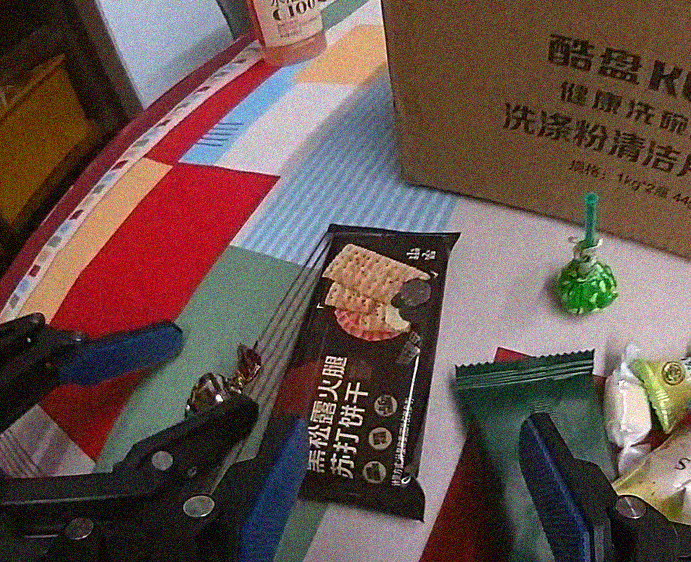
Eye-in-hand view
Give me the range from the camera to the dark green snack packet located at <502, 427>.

approximately 13.5 cm

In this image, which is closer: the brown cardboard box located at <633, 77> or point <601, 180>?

the brown cardboard box located at <633, 77>

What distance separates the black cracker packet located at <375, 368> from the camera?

approximately 15.4 cm

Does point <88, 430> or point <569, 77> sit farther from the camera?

point <88, 430>

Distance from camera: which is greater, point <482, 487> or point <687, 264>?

point <687, 264>

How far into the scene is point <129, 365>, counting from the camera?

approximately 17.0 cm

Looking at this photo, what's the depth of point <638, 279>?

approximately 16.6 cm

